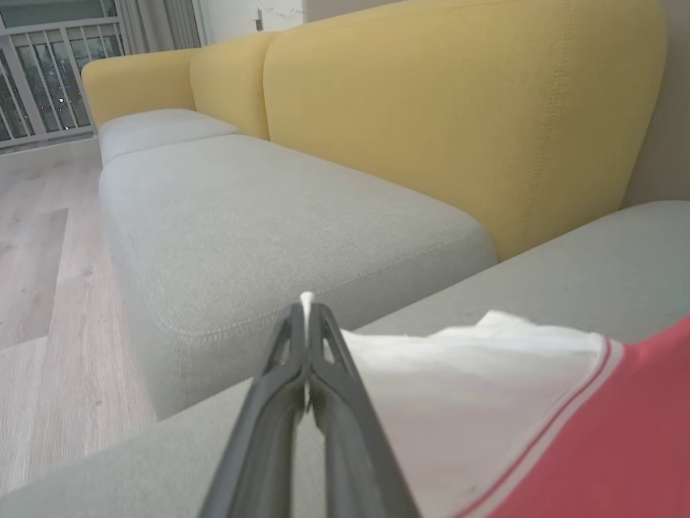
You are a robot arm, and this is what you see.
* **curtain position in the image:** (x=150, y=18)
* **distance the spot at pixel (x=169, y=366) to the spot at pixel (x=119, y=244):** 364 mm
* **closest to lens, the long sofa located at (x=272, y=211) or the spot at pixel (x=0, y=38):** the long sofa located at (x=272, y=211)
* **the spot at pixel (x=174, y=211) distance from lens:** 664 mm
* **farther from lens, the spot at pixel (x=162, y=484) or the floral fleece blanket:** no floral fleece blanket in view
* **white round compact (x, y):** not in view
